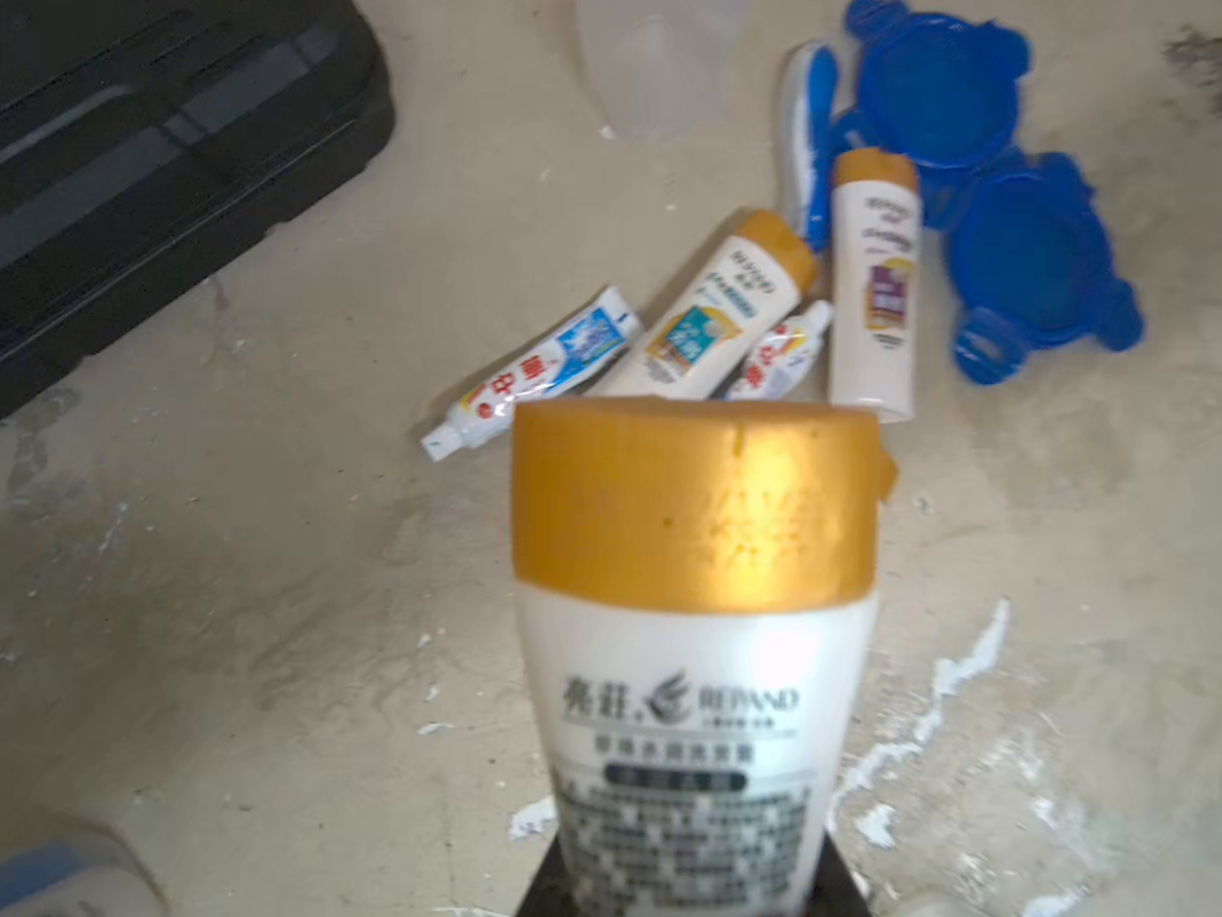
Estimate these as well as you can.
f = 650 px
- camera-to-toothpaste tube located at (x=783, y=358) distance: 288 millimetres
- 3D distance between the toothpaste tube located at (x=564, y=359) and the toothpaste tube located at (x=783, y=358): 96 millimetres
